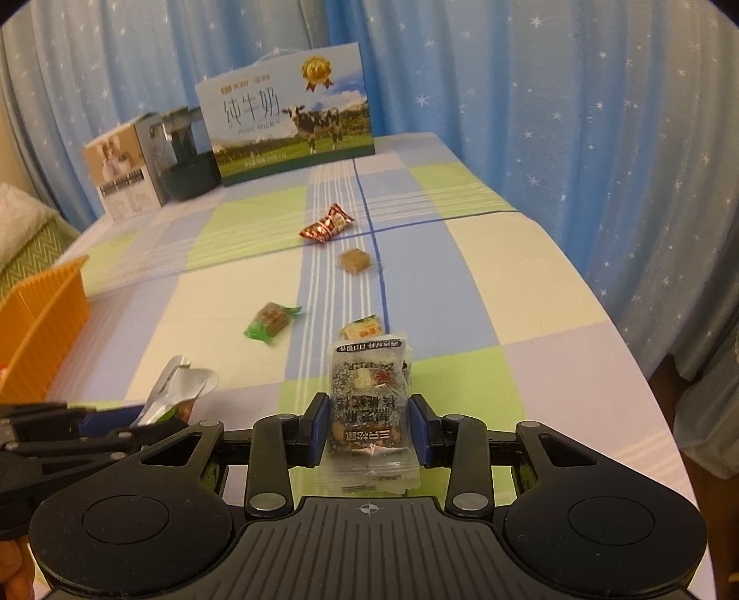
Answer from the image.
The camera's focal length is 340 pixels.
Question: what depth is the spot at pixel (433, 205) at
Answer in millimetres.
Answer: 376 millimetres

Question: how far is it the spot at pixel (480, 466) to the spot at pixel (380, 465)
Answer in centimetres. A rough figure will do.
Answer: 7 centimetres

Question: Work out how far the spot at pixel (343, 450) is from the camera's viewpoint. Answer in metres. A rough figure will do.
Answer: 0.13 metres

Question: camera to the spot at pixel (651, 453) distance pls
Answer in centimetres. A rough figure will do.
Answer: 14 centimetres

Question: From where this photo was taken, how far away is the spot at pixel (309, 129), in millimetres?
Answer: 500 millimetres

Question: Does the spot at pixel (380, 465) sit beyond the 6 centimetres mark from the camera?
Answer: yep

